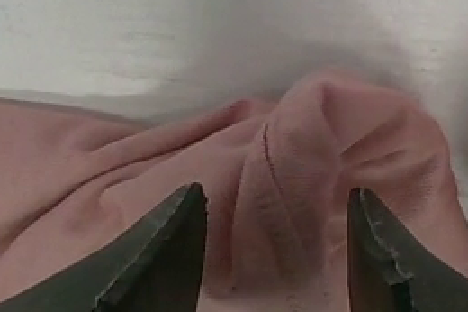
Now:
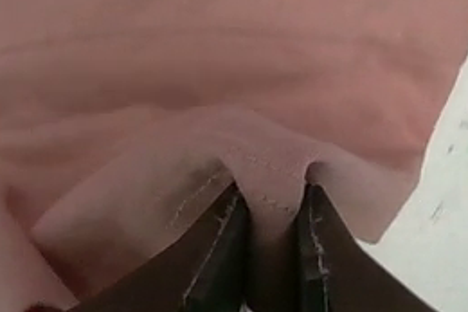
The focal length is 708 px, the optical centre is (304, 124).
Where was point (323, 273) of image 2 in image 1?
on the gripper
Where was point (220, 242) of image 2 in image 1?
on the gripper
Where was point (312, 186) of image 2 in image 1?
on the gripper
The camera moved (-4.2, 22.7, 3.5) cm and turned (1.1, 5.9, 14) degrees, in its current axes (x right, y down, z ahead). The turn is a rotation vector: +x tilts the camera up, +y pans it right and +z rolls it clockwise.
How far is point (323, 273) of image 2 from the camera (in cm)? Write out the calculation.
In image 1: it moves with the camera, so can't triangulate
Estimated depth ≈ 9.6 cm
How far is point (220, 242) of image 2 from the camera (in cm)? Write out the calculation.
In image 1: it moves with the camera, so can't triangulate
Estimated depth ≈ 10.9 cm
